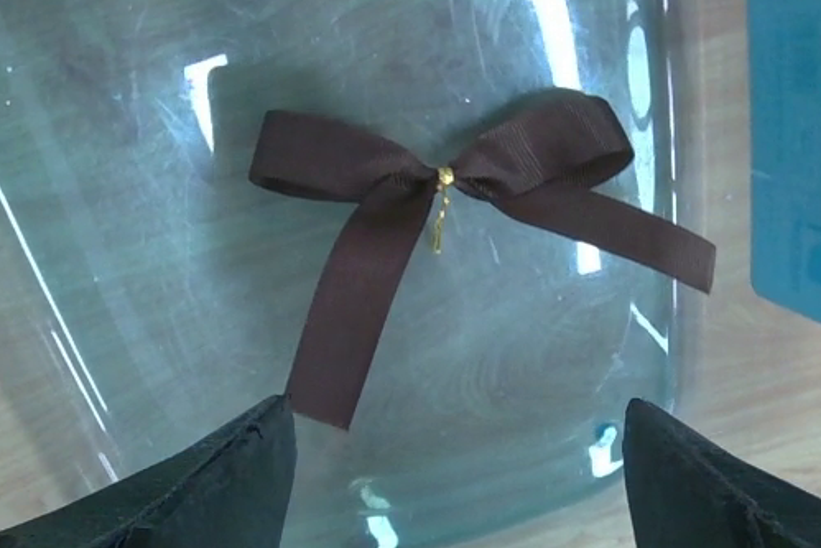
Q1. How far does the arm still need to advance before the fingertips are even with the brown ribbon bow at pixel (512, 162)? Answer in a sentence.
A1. The approach-axis offset between the TCP and the brown ribbon bow at pixel (512, 162) is 7.7 cm.

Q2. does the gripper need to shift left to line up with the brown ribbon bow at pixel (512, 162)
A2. no

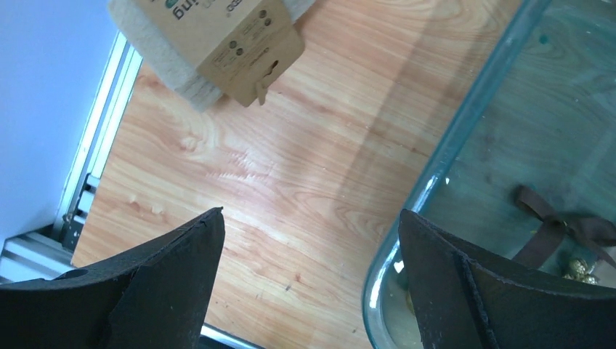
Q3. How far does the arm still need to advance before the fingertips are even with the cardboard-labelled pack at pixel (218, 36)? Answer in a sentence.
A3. The approach-axis offset between the TCP and the cardboard-labelled pack at pixel (218, 36) is 12.2 cm.

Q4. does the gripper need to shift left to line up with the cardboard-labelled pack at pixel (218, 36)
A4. yes

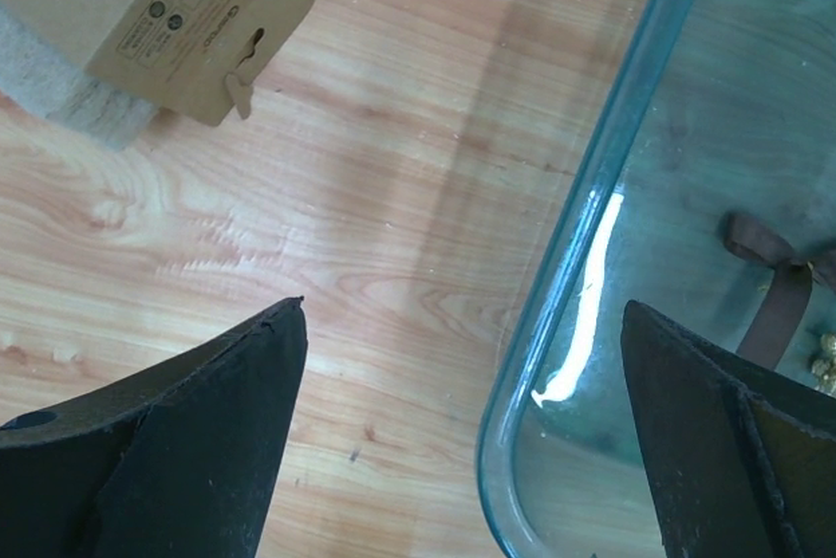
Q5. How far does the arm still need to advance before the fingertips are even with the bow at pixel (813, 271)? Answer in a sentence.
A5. The approach-axis offset between the TCP and the bow at pixel (813, 271) is 10.2 cm.

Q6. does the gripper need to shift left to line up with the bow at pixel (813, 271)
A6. no

